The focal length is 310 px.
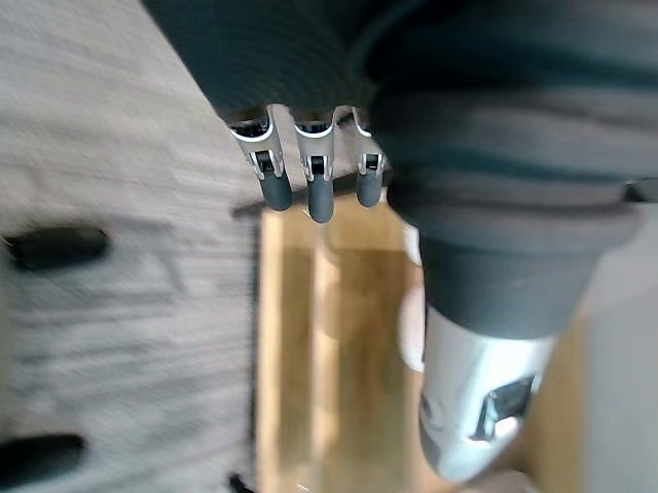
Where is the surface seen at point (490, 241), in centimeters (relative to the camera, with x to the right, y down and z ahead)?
(2.9, -0.2, 5.9)

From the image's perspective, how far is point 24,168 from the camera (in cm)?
46.1

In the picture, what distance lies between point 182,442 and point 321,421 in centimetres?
34.9

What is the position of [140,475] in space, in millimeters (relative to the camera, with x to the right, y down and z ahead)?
(-357, 400, 553)

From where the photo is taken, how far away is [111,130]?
0.529 metres

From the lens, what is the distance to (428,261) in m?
0.074

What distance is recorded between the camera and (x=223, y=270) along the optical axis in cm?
64.7

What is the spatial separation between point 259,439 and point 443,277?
2.164 ft

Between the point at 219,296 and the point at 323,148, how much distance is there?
0.598 m

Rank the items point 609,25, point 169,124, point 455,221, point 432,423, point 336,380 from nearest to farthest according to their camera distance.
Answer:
point 609,25
point 455,221
point 432,423
point 336,380
point 169,124

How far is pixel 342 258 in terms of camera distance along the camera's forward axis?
0.426m

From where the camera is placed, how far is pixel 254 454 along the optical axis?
2.255ft

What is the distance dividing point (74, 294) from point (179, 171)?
0.273 m

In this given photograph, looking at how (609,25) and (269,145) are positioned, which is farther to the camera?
(269,145)

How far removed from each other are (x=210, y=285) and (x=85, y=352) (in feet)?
0.729

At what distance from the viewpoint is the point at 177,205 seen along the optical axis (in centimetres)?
59.2

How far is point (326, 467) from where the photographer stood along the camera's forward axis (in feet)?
1.408

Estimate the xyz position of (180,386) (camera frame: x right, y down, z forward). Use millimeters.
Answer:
(-305, 256, 597)

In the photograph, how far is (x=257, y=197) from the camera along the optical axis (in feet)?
2.259

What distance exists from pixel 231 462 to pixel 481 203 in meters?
0.795

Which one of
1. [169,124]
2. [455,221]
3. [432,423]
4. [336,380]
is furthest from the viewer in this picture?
[169,124]

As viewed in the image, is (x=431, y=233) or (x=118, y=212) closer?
(x=431, y=233)

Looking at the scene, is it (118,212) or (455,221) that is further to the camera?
(118,212)
